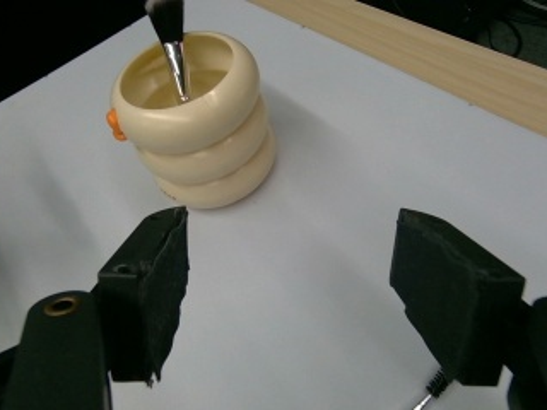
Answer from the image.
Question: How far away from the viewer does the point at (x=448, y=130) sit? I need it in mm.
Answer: 301

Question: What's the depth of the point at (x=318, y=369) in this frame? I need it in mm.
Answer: 218

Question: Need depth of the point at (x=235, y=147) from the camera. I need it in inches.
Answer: 9.7

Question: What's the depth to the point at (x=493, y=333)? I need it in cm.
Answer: 7.2

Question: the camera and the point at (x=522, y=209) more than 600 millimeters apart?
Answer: no

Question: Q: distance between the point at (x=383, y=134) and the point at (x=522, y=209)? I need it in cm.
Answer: 11.1

